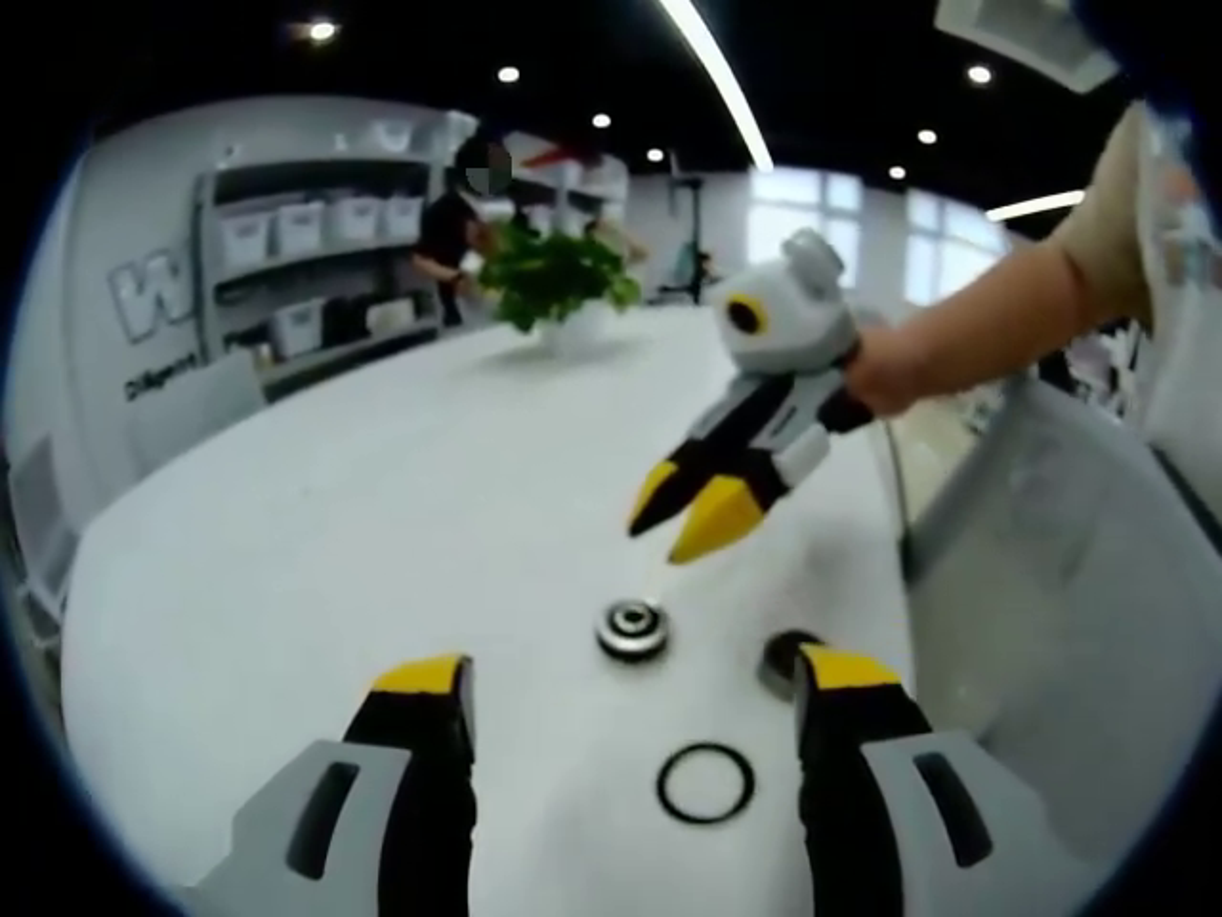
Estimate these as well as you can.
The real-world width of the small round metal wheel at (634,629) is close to 0.040m.
